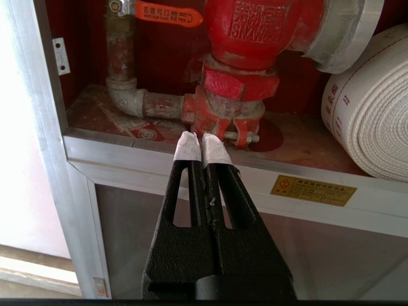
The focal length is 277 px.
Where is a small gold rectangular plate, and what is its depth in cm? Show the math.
Pixel: (313, 190)
Edges: (274, 184), (350, 197)
Span in pixels = sqrt((350 - 274)**2 + (197 - 184)**2) = 77 px
Real span ~ 9.3 cm
Depth = focal length * real span / span in pixels = 277 * 9.3 / 77 = 33.5 cm
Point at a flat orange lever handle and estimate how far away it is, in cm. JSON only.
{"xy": [167, 14], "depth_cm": 28.1}
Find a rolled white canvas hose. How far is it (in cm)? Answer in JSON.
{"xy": [392, 114], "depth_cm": 29.9}
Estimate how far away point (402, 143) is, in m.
0.31
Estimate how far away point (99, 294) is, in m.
0.64
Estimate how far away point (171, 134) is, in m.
0.38
